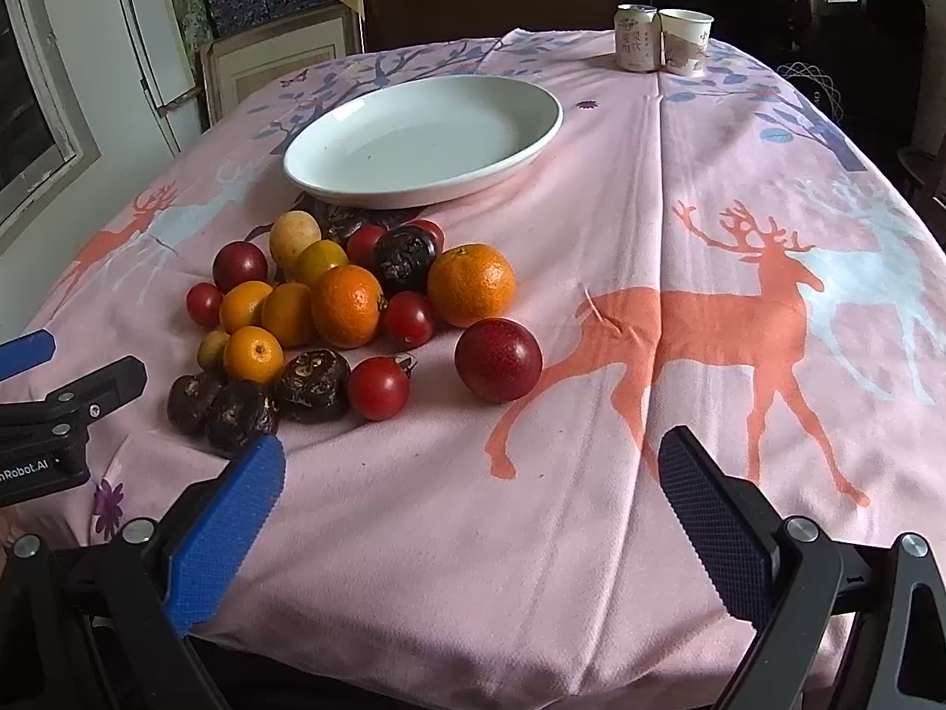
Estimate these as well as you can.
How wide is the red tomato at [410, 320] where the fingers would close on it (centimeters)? 2.9cm.
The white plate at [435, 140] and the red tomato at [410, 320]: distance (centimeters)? 25.3cm.
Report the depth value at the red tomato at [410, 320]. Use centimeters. 24.1cm.
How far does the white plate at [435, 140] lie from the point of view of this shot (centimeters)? 43.1cm.
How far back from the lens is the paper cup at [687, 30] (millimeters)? 472mm.
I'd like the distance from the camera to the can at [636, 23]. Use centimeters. 49.9cm.
